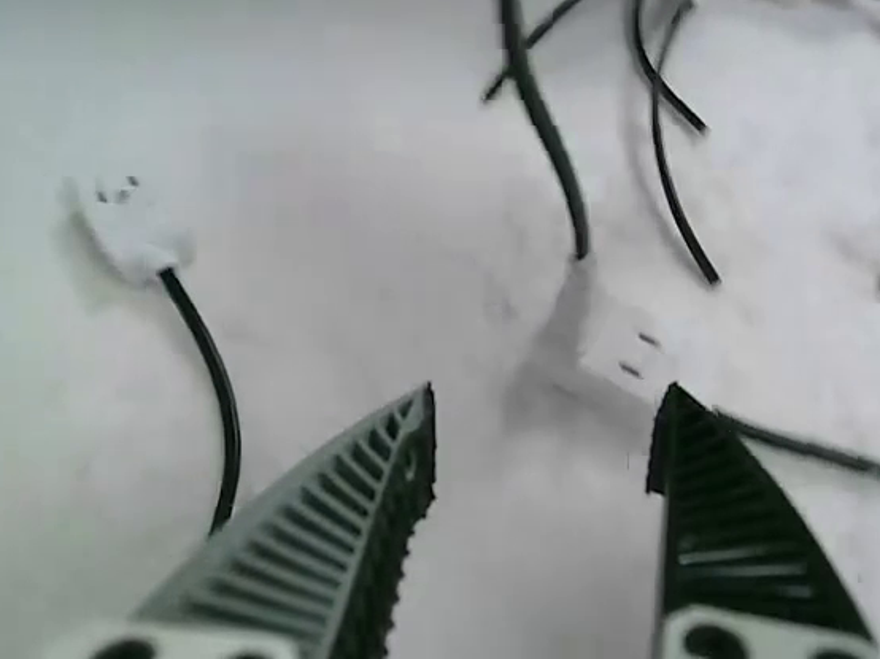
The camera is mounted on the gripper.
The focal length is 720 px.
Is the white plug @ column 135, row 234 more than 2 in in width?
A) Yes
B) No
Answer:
B)
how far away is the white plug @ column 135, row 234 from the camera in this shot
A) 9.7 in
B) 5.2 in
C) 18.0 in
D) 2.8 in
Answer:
A)
